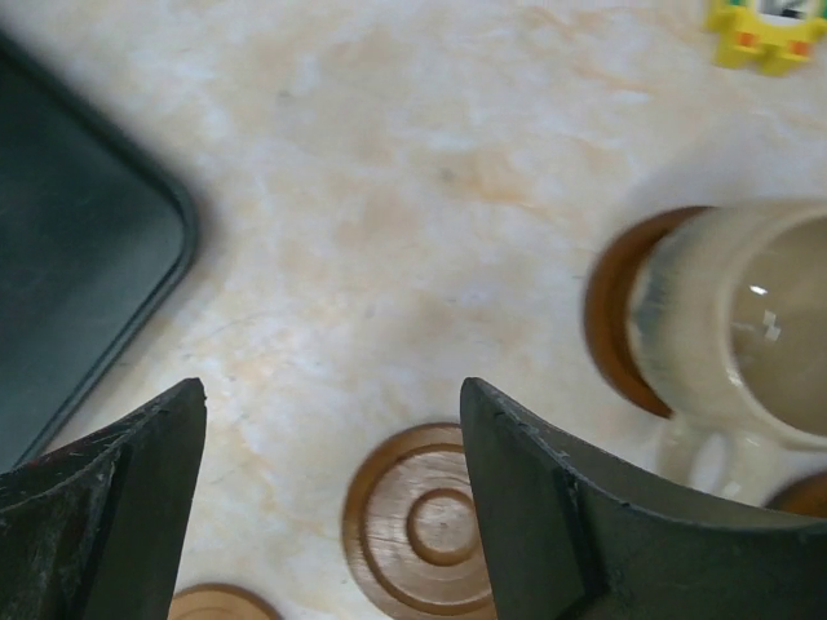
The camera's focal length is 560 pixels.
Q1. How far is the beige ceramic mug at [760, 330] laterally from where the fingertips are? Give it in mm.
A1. Right: 206 millimetres.

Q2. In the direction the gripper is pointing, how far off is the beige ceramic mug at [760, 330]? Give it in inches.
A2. 3.4 inches.

